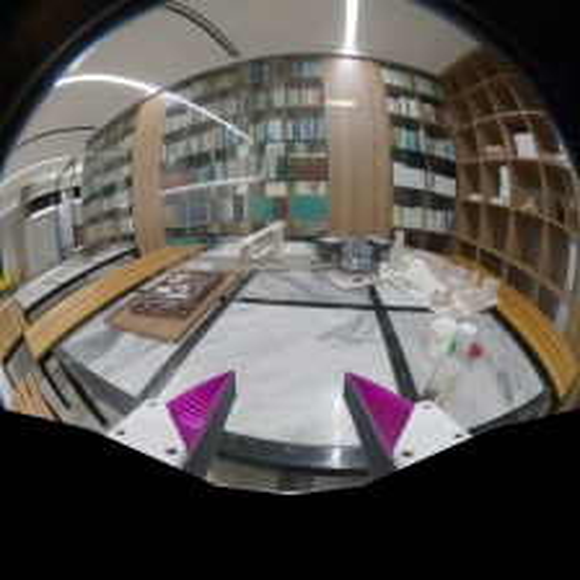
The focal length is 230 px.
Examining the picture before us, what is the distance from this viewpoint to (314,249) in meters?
1.661

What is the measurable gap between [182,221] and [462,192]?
3.674 m

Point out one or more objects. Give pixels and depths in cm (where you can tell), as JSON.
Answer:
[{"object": "clear plastic bottle", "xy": [449, 356]}, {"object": "pale tabletop", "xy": [299, 363], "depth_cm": 54.8}, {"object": "wooden tray", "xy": [164, 330], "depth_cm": 65.5}]

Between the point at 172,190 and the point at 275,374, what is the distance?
3.030 meters

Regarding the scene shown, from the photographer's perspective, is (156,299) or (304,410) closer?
(304,410)

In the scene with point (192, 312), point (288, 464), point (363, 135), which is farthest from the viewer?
point (363, 135)

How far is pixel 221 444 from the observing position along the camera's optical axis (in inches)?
12.91

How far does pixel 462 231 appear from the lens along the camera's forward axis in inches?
85.42

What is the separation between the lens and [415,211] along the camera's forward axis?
2.257m

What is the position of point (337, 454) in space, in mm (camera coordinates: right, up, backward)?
(83, -288, -309)

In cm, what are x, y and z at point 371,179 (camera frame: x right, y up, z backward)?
(91.0, 122.6, -221.4)

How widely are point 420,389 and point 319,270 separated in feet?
2.780

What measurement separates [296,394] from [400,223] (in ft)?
8.114

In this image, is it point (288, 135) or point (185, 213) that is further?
point (185, 213)

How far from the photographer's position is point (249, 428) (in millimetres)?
368

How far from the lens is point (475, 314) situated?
2.338ft

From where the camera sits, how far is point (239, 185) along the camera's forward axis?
2477mm

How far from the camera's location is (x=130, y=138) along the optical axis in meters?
2.318
